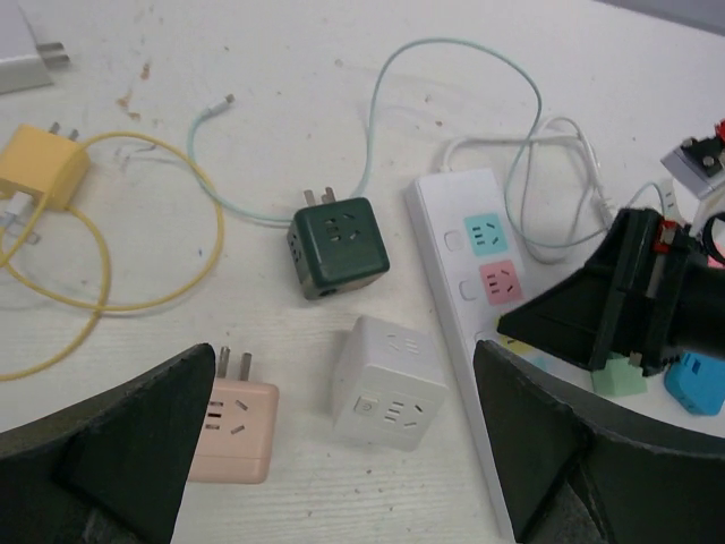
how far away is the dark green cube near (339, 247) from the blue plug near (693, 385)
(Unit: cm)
37.3 cm

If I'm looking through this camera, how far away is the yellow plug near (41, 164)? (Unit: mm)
281 mm

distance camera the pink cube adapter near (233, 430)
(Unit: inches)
9.9 in

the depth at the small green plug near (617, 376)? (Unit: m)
0.381 m

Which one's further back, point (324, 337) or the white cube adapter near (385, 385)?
Point (324, 337)

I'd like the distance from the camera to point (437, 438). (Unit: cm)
34.6 cm

